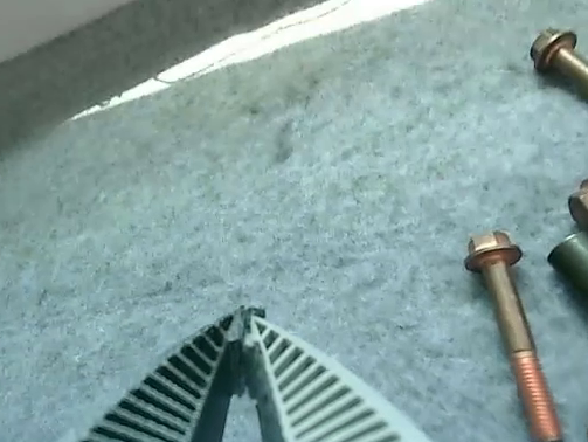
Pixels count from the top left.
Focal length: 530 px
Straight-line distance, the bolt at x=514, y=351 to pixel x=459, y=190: 78 mm.
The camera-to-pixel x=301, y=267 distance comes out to 248 mm.
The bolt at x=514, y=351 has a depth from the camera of 186 mm.
